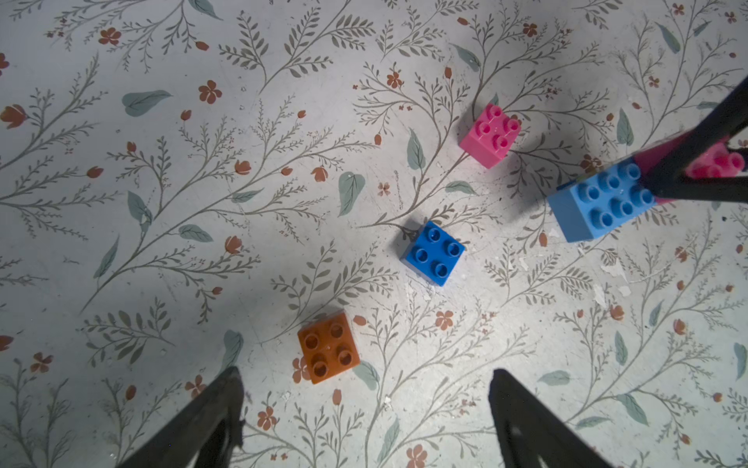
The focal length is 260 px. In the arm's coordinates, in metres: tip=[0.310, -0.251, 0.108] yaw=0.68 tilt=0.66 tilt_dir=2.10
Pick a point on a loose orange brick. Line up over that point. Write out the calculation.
Loose orange brick: at (328, 348)
Where the gripper would land: (359, 335)
Error right in the picture ≈ -0.021 m
Error up in the picture ≈ -0.004 m
Picture right, in the arm's axes = (cos(yaw), sin(yaw)) = (cos(0.68), sin(0.68)) = (0.778, 0.629)
Picture up, in the arm's axes = (-sin(yaw), cos(yaw)) = (-0.629, 0.778)
Move = error right × picture right + error up × picture up = -0.021 × (0.778, 0.629) + (-0.004) × (-0.629, 0.778) = (-0.014, -0.016) m
Goal = tip + move = (0.310, -0.251) + (-0.014, -0.016) = (0.296, -0.267) m
Distance to move = √((-0.014)² + (-0.016)²) = 0.021 m
Lined up before the move (within 0.02 m)? 0.021 ≥ 0.02, so no
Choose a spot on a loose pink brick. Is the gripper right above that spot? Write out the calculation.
Loose pink brick: at (489, 135)
Where the gripper would land: (359, 335)
Error right in the picture ≈ 0.096 m
Error up in the picture ≈ 0.136 m
Picture right, in the arm's axes = (cos(yaw), sin(yaw)) = (cos(0.68), sin(0.68)) = (0.778, 0.629)
Picture up, in the arm's axes = (-sin(yaw), cos(yaw)) = (-0.629, 0.778)
Move = error right × picture right + error up × picture up = 0.096 × (0.778, 0.629) + 0.136 × (-0.629, 0.778) = (-0.011, 0.166) m
Goal = tip + move = (0.310, -0.251) + (-0.011, 0.166) = (0.299, -0.085) m
Distance to move = √((-0.011)² + 0.166²) = 0.166 m
Lined up (within 0.02 m)? 0.166 ≥ 0.02, so no
